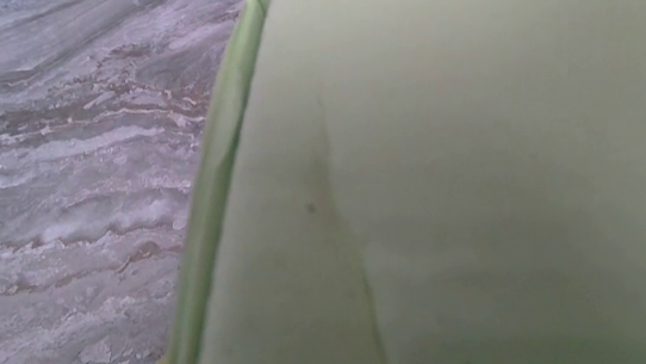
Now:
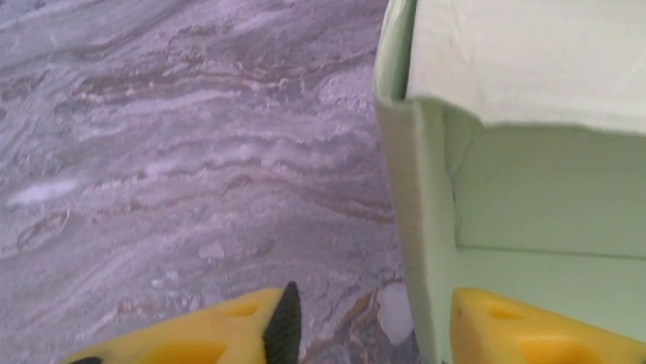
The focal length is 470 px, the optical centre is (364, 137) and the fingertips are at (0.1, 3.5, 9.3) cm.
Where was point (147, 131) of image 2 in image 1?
[54, 182]
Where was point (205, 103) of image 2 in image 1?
[123, 144]
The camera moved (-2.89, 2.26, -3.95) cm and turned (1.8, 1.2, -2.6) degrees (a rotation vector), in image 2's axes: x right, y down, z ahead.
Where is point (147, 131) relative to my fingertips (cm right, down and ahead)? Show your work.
Same point in image 1: (54, 182)
Lens distortion: small
Corrected for the turn = (54, 182) rotated by (-1.8, -1.2, 2.6) degrees = (37, 183)
Disparity in x = 37 - 147 = -110 px
Pixels from centre = 37 - 364 = -327 px
Depth = (focal length * move right - pixels from centre * move ahead) / disparity = (470 * (-2.89) - (-327) * (-3.95)) / (-110) = (-1358.3 - 1291.65) / (-110) = -2649.95 / (-110) = 24.1 cm
Right of the camera = (x - centre x) * depth / focal length = (147 - 364) * 24.1 / 470 = -11.1 cm
Down from the camera = (y - centre y) * depth / focal length = (131 - 137) * 24.1 / 470 = -0.3 cm
Offset = (right, down, depth) - fingertips = (-11.1, -0.3, 24.1) - (0.1, 3.5, 9.3) = (-11.2, -3.8, 14.8) cm
Between the fingers? no
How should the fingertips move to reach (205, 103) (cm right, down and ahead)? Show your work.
Same point in image 1: (123, 144)
Lens distortion: small
Corrected for the turn = (123, 144) rotated by (-1.8, -1.2, 2.6) degrees = (110, 148)
Disparity in x = 110 - 205 = -95 px
Pixels from centre = 110 - 364 = -254 px
Depth = (focal length * move right - pixels from centre * move ahead) / disparity = (470 * (-2.89) - (-254) * (-3.95)) / (-95) = (-1358.3 - 1003.3) / (-95) = -2361.6 / (-95) = 24.9 cm
Right of the camera = (x - centre x) * depth / focal length = (205 - 364) * 24.9 / 470 = -8.4 cm
Down from the camera = (y - centre y) * depth / focal length = (103 - 137) * 24.9 / 470 = -1.8 cm
Offset = (right, down, depth) - fingertips = (-8.4, -1.8, 24.9) - (0.1, 3.5, 9.3) = (-8.5, -5.3, 15.6) cm
Between the fingers? no
